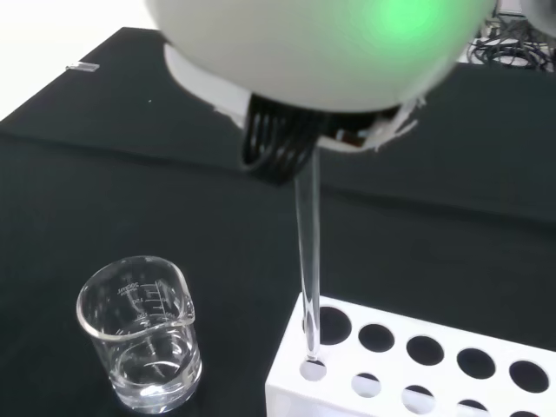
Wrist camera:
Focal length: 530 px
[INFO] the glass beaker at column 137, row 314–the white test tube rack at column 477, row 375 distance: 237 millimetres.
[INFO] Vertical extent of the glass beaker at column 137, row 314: 98 millimetres.
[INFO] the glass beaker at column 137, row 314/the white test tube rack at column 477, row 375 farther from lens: The glass beaker.
